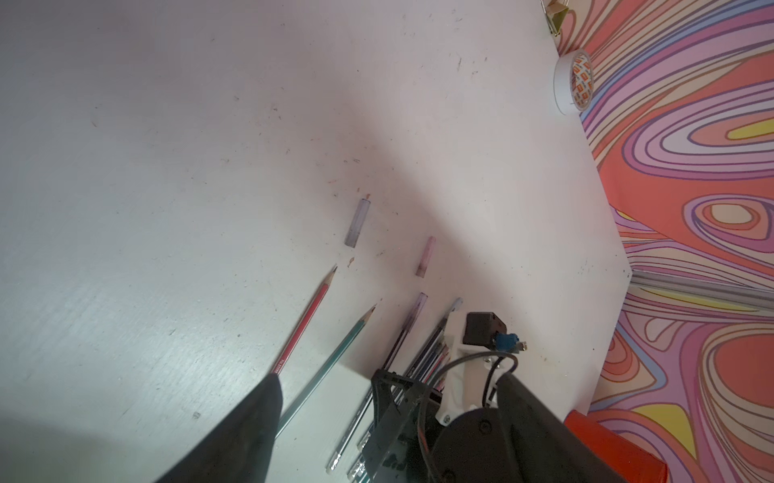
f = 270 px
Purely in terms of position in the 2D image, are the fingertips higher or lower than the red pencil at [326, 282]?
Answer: lower
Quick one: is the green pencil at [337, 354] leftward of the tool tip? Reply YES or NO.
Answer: YES
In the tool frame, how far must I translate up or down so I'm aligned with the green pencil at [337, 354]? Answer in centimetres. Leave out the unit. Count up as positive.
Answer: -12.9
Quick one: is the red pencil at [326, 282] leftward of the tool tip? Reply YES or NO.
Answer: YES
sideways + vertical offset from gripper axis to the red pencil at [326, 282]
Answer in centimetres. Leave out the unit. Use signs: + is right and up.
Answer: (-5.8, -6.1)
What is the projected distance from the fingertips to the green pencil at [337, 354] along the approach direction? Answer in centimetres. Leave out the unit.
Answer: 12.7
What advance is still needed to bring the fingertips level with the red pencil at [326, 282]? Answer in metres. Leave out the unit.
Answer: 0.145
